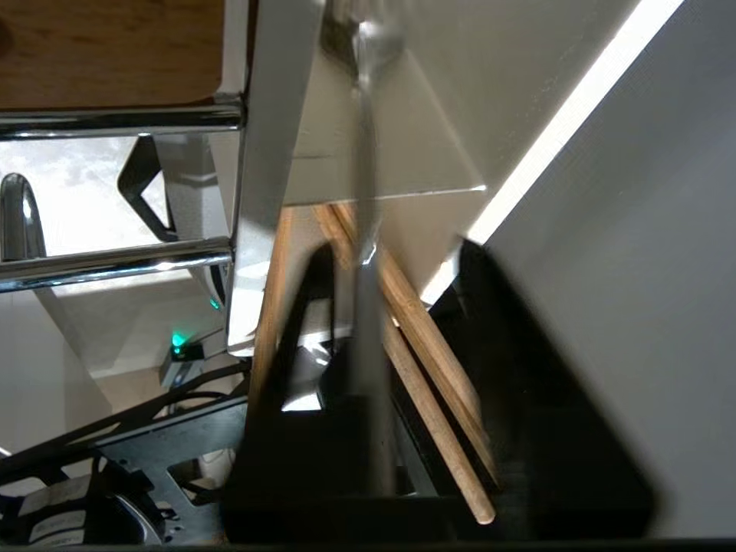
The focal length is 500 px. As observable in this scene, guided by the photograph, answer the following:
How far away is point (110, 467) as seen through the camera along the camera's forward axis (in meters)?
0.382

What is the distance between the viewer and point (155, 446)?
14.87 inches

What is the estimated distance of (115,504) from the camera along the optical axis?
381 millimetres

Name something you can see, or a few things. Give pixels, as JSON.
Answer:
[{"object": "silver fork", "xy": [362, 229]}]

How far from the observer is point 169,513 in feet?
1.366

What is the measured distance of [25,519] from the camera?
37.0 cm

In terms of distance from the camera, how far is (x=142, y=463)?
1.270ft

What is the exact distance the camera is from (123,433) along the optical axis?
1.226 ft

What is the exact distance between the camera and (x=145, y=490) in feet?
1.317
